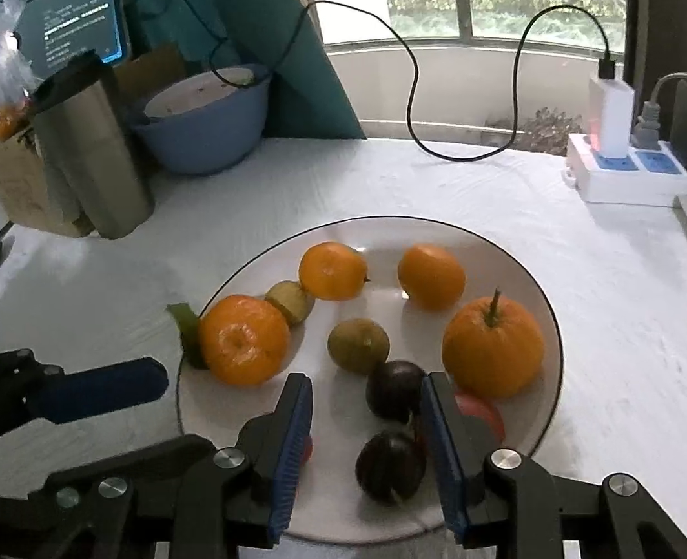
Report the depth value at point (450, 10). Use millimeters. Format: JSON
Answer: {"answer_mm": 1446}
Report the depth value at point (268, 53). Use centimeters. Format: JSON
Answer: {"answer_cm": 33.7}
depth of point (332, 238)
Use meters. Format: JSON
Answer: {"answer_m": 0.235}
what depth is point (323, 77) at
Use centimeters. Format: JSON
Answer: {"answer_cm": 33.9}
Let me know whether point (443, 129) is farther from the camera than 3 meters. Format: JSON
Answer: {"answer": false}
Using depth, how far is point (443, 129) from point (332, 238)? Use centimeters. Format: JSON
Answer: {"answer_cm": 171.9}
